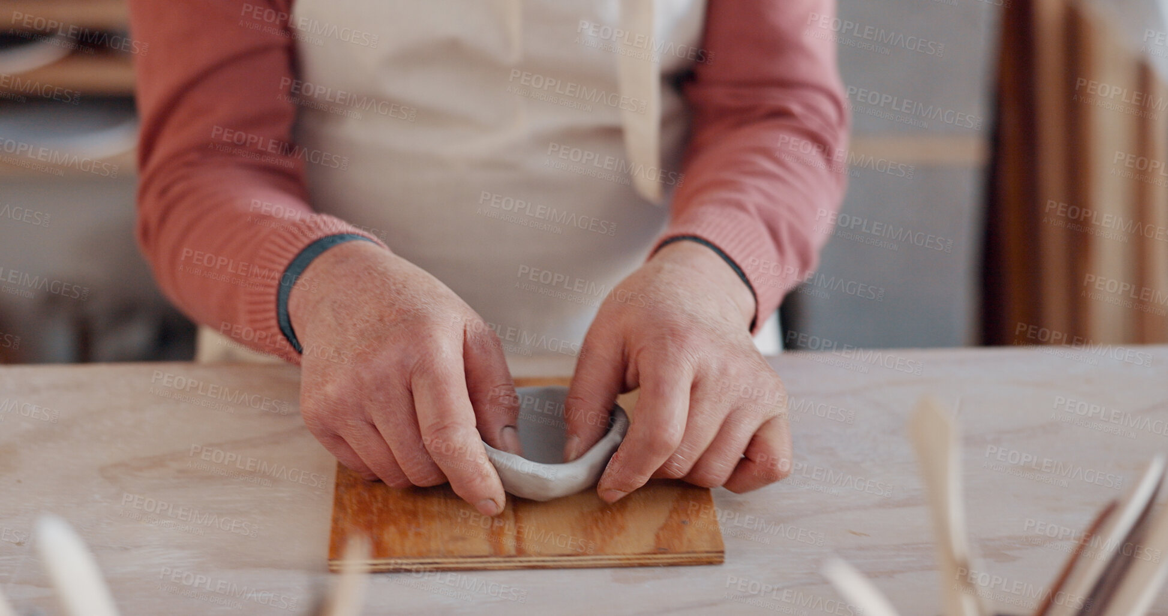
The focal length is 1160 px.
**Question:** What's the grasp width for the unfired clay vessel?
[A] 161 millimeters
[B] 306 millimeters
[C] 45 millimeters
[D] 85 millimeters
**Answer:** D

